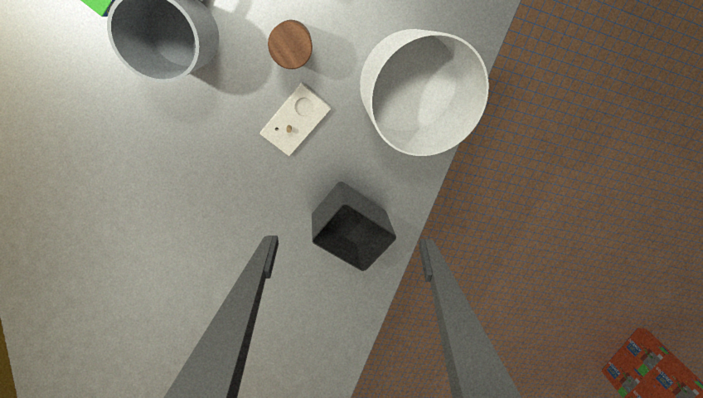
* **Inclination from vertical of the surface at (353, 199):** 0°
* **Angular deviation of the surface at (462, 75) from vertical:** 1°
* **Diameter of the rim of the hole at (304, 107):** 2.2 centimetres
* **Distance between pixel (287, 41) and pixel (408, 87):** 15.8 centimetres
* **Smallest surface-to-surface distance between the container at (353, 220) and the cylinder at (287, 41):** 15.9 centimetres
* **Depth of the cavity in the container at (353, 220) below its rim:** 5.9 centimetres
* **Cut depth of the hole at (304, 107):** 0.4 centimetres
